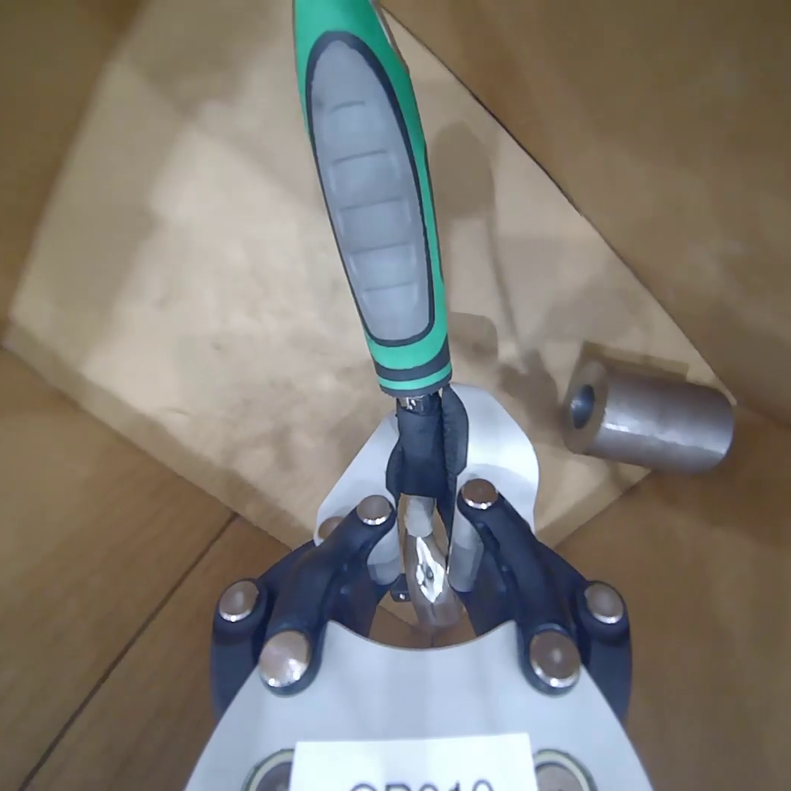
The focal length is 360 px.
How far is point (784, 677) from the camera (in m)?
0.094
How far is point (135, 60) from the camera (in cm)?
12.7
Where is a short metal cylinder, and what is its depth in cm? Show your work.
Pixel: (652, 428)
Opposite edges: (637, 465), (658, 376)
Size in pixels = √((658 − 637)² + (465 − 376)²) = 91 px
Real size ≈ 3.5 cm
Depth = focal length × real size ÷ size in pixels = 360 × 3.5 ÷ 91 = 13.8 cm
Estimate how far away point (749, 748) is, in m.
0.089
